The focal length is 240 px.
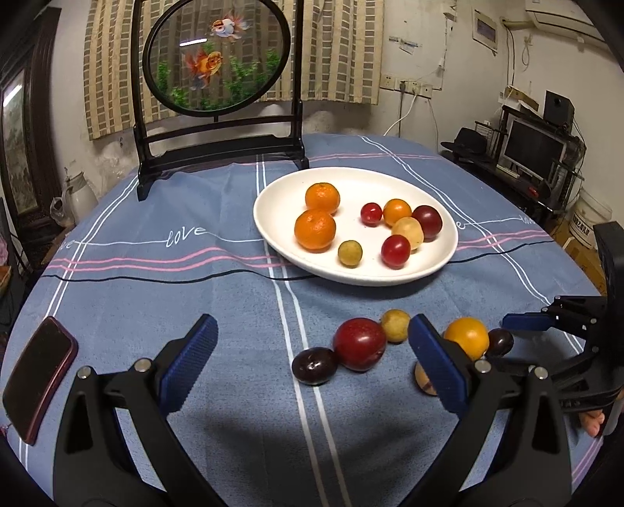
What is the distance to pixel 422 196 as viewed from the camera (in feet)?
1.087

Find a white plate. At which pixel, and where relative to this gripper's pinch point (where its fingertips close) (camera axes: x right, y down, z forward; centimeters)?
[273,203], offset (-5.1, -9.3, 18.0)

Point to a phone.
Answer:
[36, 376]

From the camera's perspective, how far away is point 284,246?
0.837 ft

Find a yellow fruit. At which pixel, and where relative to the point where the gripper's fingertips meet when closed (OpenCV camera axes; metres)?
(467, 337), offset (0.119, 0.034, 0.015)

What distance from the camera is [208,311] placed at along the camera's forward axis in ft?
0.644

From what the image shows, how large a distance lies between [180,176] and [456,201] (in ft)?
1.760

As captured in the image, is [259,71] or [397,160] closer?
[259,71]

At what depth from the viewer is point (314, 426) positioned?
0.125 m

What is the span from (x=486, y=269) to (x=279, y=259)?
25.4 cm

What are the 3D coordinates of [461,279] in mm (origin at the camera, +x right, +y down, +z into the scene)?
(166, 35, 227)

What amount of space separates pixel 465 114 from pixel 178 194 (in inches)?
62.47

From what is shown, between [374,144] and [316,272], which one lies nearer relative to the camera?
[316,272]

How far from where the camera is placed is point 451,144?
3.642ft

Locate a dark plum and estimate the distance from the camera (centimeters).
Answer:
[315,365], 14.2 centimeters

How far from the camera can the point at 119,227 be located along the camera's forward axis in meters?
0.288

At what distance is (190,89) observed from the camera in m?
0.353

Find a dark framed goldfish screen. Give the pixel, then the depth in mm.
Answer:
(217,89), 373 mm

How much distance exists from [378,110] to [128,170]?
1.352 meters

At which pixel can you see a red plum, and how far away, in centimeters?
(358,342), 14.8 centimeters

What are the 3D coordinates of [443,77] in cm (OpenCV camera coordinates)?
(76.1, -98.1, 96.8)

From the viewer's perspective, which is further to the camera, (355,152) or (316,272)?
(355,152)

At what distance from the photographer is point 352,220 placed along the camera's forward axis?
0.312 m
